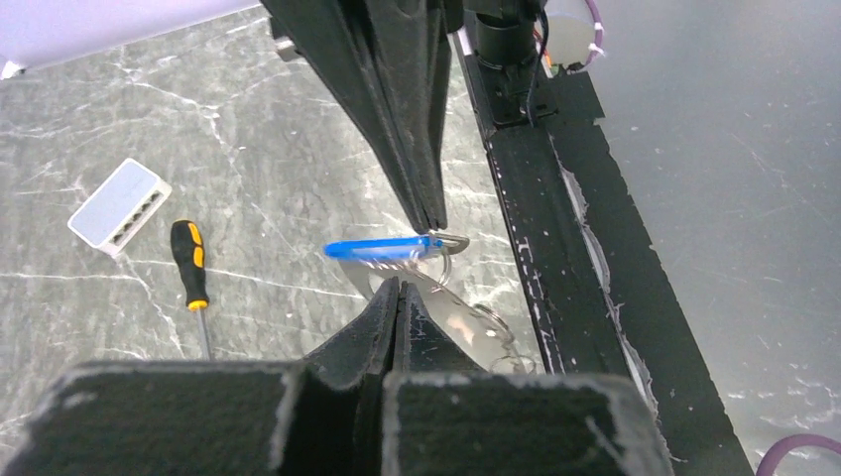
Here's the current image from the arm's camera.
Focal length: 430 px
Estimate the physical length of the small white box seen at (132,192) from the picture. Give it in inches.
Around 4.1 inches
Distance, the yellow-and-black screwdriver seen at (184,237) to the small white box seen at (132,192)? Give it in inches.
Around 4.3 inches
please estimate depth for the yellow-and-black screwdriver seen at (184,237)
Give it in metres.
Around 0.447 metres
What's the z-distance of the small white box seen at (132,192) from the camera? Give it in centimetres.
Around 49.0 centimetres
